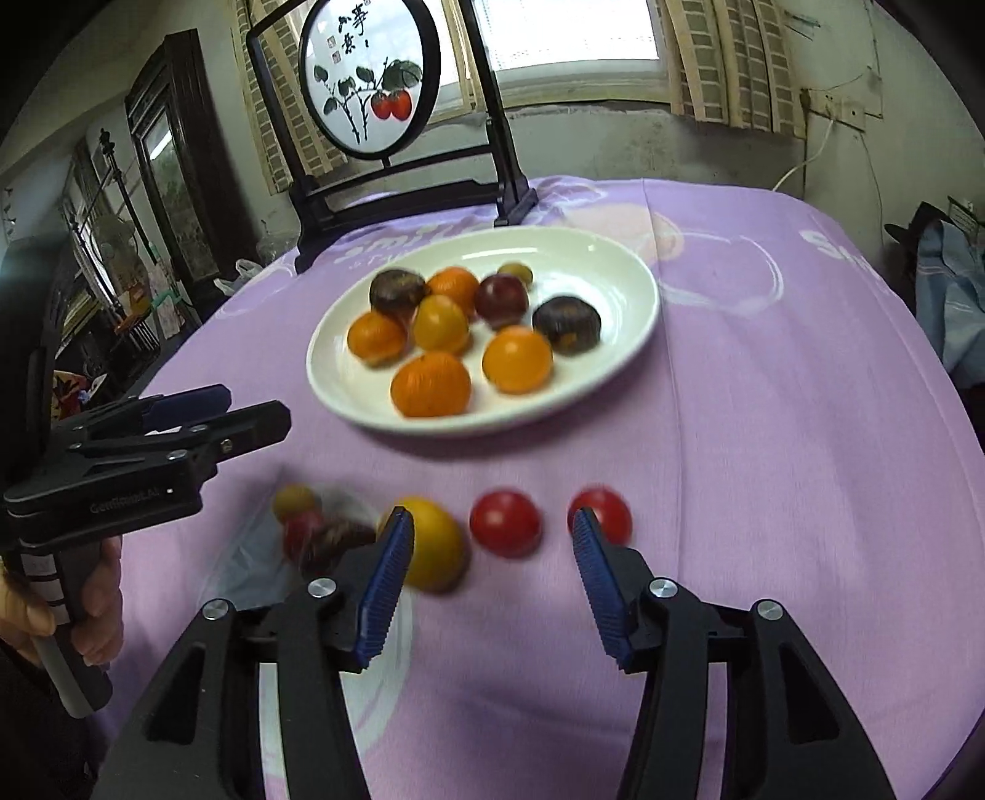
Question: What's the small red tomato at (504, 520)'s width? I need it in centimetres. Digits only.
Answer: 3

Question: In terms of distance to the camera, which is greater: the small red tomato at (504, 520) or the yellow fruit at (295, 498)?
Answer: yellow fruit

Question: Report the depth value at the white plate at (593, 268). I need it in centimetres. Digits only.
Answer: 29

Question: How far apart, point to point, are the yellow fruit at (295, 498) and the white plate at (593, 268)? I need it in centimetres. Digits only.
Answer: 27

